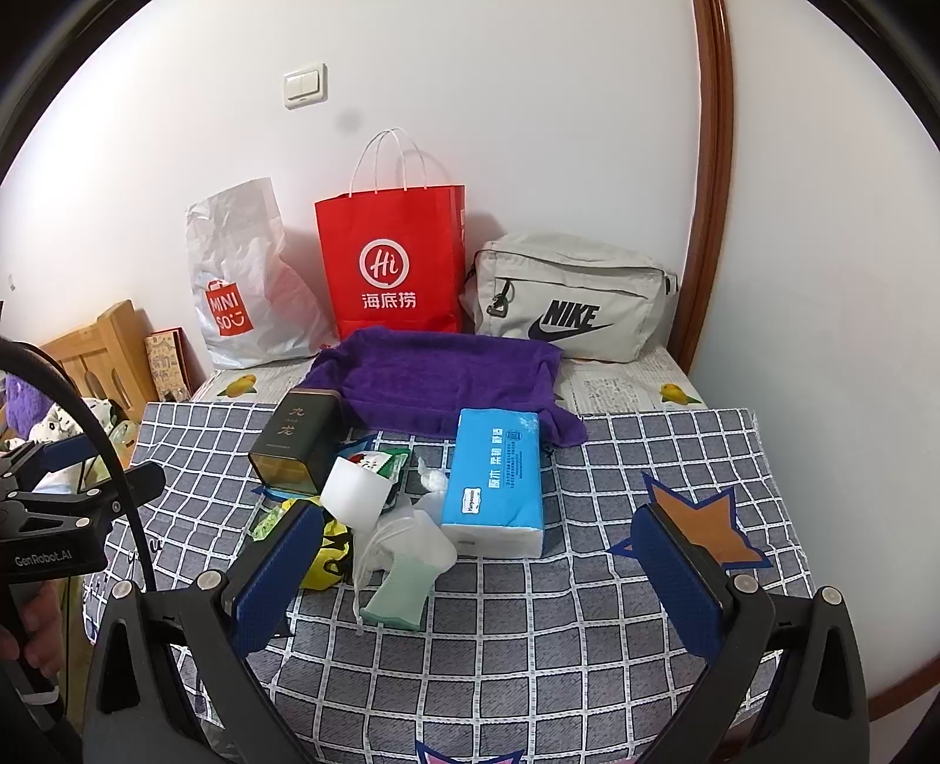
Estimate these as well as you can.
1. Which is more compact in actual size, the white Miniso plastic bag at <259, 314> or the blue tissue pack?
The blue tissue pack
2. The white Miniso plastic bag at <259, 314> won't move. To reach it, does the blue tissue pack go up or down in the image?
Up
3. Taking the purple cloth at <412, 383> as the reference, is the blue tissue pack closer or farther from the camera's point of view?
Closer
4. Hey, can you tell me whether the white Miniso plastic bag at <259, 314> is closer to the camera or farther from it than the blue tissue pack?
Farther
5. To place the purple cloth at <412, 383> at the white Miniso plastic bag at <259, 314>, which direction across the image would it travel, left or right?
Left
6. What horizontal direction, left or right, takes the white Miniso plastic bag at <259, 314> to the blue tissue pack in this picture?
Right
